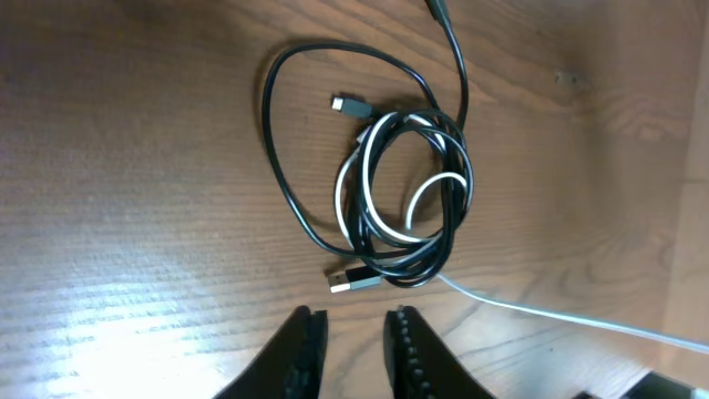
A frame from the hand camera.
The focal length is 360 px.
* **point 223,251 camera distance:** 20.0cm
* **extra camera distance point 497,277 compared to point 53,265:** 20.7cm
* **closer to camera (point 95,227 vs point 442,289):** point 95,227
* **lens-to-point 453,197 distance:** 27.7cm
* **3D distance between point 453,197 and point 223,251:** 17.0cm
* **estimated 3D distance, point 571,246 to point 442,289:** 24.0cm
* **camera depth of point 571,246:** 45.2cm
